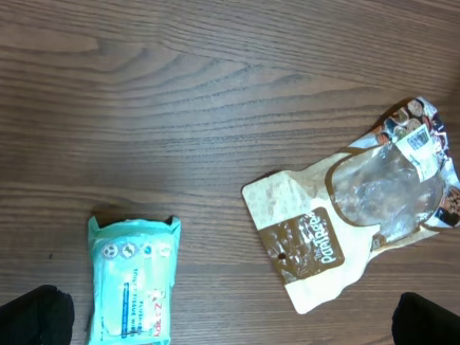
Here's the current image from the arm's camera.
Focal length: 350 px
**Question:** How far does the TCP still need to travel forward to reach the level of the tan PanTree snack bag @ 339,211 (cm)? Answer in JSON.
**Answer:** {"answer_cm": 24.7}

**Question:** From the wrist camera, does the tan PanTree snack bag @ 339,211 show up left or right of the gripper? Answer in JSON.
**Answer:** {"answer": "right"}

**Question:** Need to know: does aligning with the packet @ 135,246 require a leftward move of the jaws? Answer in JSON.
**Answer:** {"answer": true}

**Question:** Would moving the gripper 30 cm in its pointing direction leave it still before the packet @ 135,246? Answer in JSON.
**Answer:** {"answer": false}

